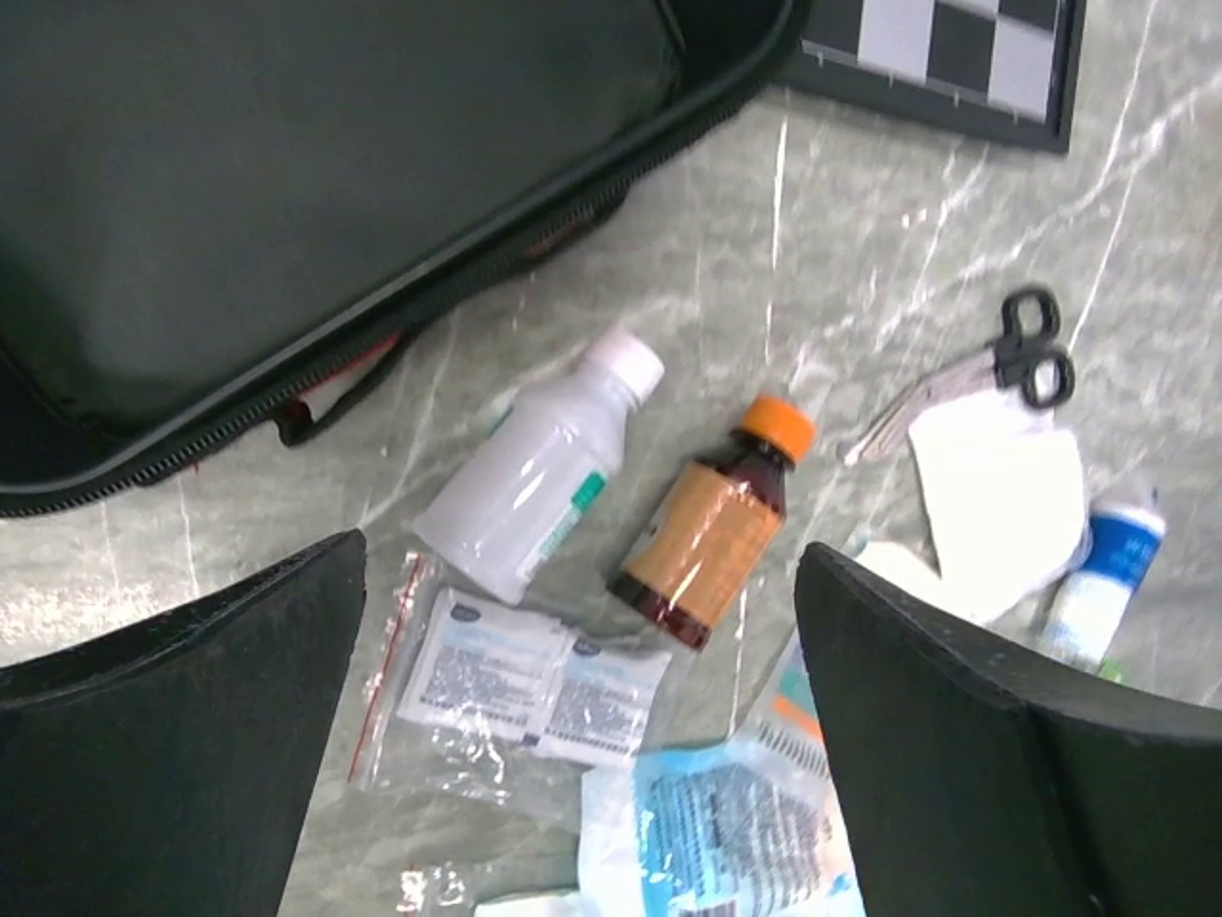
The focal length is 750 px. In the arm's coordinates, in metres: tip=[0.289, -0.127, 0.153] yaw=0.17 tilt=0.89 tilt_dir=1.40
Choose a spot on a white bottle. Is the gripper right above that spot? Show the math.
White bottle: pixel (537, 469)
Spot straight below the gripper: (472, 500)
Offset right in the image ≈ 0.021 m
Offset up in the image ≈ 0.011 m
Image right, in the arm's axes = (cos(yaw), sin(yaw)) = (cos(0.17), sin(0.17)) = (0.986, 0.169)
Image up, in the arm's axes = (-sin(yaw), cos(yaw)) = (-0.169, 0.986)
Move = offset right × image right + offset up × image up = 0.021 × (0.986, 0.169) + 0.011 × (-0.169, 0.986) = (0.019, 0.014) m
Goal = tip + move = (0.289, -0.127) + (0.019, 0.014) = (0.308, -0.113) m
Length of the move = √(0.019² + 0.014²) = 0.024 m
Lined up (within 0.02 m)? 0.024 ≥ 0.02, so no
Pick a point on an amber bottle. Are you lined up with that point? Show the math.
Amber bottle: pixel (709, 526)
Spot straight below the gripper: (472, 500)
Offset right in the image ≈ 0.087 m
Offset up in the image ≈ -0.012 m
Image right, in the arm's axes = (cos(yaw), sin(yaw)) = (cos(0.17), sin(0.17)) = (0.986, 0.169)
Image up, in the arm's axes = (-sin(yaw), cos(yaw)) = (-0.169, 0.986)
Move = offset right × image right + offset up × image up = 0.087 × (0.986, 0.169) + (-0.012) × (-0.169, 0.986) = (0.088, 0.003) m
Goal = tip + move = (0.289, -0.127) + (0.088, 0.003) = (0.377, -0.124) m
Length of the move = √(0.088² + 0.003²) = 0.088 m
Lined up (within 0.02 m)? 0.088 ≥ 0.02, so no
